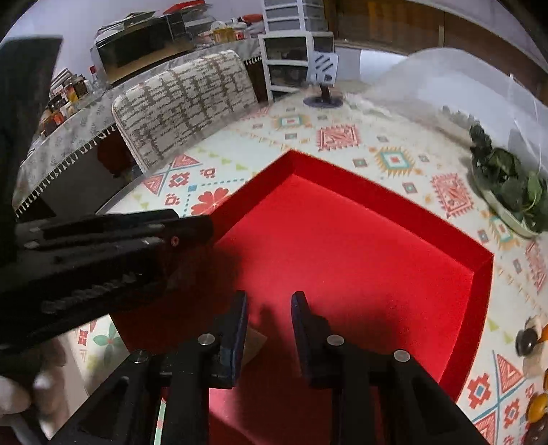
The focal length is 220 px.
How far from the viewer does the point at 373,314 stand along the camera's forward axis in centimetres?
14.3

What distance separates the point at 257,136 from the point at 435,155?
0.935 feet

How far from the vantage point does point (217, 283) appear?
0.566 ft

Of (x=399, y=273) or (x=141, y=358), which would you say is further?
(x=399, y=273)

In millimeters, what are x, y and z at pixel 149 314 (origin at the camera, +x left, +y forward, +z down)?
(106, 156, 77)

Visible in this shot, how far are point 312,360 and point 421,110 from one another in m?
0.460

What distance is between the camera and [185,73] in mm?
437

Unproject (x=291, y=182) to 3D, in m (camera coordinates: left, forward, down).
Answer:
(-0.019, 0.240, -0.044)

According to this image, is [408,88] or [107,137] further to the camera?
[107,137]

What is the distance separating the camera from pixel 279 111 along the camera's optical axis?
15.35 inches

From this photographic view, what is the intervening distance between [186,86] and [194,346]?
0.581m

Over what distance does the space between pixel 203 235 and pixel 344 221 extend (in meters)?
0.130

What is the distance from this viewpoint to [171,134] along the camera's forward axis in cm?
48.1

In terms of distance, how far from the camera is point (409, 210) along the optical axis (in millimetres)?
172

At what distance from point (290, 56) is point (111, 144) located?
1.248 metres

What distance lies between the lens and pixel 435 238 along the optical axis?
0.165m

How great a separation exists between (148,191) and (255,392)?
27.8 cm

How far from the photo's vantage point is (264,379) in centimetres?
12.2

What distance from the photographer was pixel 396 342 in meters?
0.126

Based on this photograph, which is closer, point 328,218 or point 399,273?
point 399,273

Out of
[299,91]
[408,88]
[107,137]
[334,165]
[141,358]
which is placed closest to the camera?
[141,358]

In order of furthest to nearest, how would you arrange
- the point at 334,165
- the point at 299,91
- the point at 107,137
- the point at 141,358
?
the point at 107,137
the point at 299,91
the point at 334,165
the point at 141,358

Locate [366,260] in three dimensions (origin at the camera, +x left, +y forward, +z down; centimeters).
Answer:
(-7.8, 17.2, 3.1)
